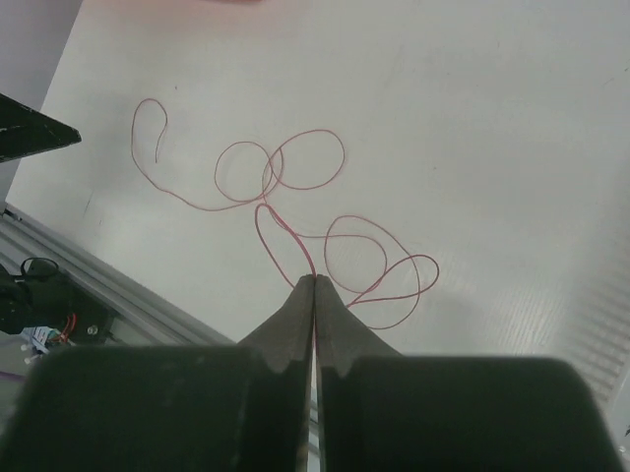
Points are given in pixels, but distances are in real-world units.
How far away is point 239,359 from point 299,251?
39.8cm

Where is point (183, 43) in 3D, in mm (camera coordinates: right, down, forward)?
(-192, -286, 552)

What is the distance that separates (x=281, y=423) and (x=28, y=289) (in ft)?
1.850

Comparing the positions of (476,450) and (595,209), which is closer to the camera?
(476,450)

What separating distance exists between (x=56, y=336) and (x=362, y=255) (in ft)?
1.583

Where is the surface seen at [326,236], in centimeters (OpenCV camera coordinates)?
(1.1, -0.5, 42.1)

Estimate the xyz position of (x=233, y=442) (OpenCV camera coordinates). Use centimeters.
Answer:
(-0.6, 1.5, 2.9)

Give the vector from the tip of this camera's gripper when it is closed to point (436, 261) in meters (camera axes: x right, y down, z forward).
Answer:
(0.118, 0.002, 0.223)

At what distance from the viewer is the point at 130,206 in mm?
543

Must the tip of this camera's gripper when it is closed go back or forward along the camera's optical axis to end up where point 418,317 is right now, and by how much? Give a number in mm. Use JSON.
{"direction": "forward", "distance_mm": 222}

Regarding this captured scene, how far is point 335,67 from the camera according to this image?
449 millimetres

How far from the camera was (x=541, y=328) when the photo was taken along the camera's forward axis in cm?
33.2

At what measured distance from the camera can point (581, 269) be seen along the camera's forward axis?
32.7cm

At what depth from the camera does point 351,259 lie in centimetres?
40.6

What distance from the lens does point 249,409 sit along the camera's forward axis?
3.2 centimetres

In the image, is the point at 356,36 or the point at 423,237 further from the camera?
the point at 356,36

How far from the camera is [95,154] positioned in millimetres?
589

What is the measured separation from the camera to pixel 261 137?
474mm

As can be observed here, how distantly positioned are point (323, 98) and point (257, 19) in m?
0.165

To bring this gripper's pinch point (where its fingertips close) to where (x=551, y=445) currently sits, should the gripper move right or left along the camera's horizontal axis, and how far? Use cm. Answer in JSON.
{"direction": "right", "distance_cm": 1.9}

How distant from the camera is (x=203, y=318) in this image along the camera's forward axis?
0.469 m

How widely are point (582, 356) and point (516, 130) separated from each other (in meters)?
0.210

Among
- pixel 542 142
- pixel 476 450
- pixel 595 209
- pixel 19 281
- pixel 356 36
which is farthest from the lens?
pixel 19 281

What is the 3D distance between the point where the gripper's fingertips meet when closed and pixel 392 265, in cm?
25.2

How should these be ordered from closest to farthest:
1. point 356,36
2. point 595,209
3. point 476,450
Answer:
1. point 476,450
2. point 595,209
3. point 356,36

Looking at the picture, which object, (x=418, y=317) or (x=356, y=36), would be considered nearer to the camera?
(x=418, y=317)

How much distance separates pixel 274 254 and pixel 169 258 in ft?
0.509
